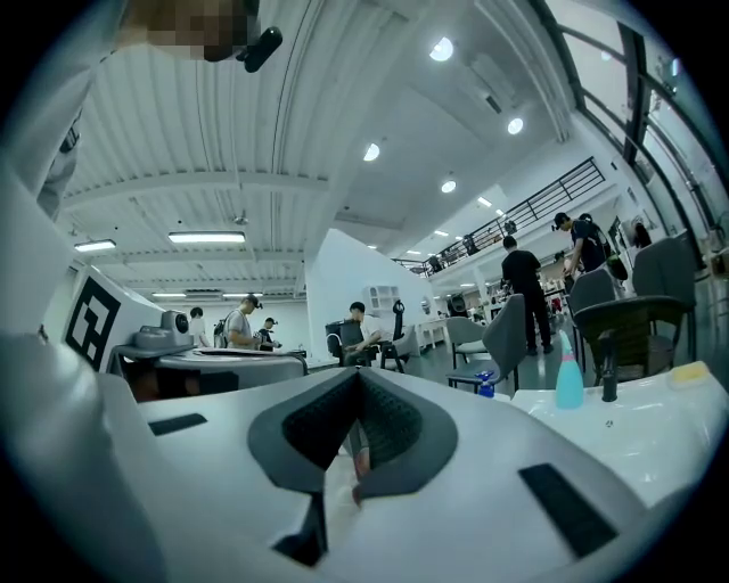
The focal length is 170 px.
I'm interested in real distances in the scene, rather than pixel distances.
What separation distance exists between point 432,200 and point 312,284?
5.921 m

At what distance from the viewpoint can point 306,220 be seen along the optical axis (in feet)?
8.442

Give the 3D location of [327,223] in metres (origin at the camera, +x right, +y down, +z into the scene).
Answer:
(-0.486, -0.894, 2.368)

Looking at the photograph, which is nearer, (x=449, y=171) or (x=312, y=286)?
(x=312, y=286)

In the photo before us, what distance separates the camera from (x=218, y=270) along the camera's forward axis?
11.359 feet

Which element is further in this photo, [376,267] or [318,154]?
[376,267]

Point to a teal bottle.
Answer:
(570, 375)

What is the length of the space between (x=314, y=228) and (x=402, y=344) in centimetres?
204.2

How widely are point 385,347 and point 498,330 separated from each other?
0.990m

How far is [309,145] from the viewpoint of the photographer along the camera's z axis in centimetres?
140.5

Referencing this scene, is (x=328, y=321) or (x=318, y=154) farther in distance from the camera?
(x=328, y=321)

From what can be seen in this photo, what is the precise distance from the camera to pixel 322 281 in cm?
335.3

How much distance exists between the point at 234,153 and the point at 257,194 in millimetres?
823

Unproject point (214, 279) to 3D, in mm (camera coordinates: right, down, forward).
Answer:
(-3981, -171, 3844)

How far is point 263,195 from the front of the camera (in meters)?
1.903

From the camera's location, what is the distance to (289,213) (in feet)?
7.682

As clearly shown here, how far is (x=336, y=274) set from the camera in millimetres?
3647

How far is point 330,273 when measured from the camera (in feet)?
11.682
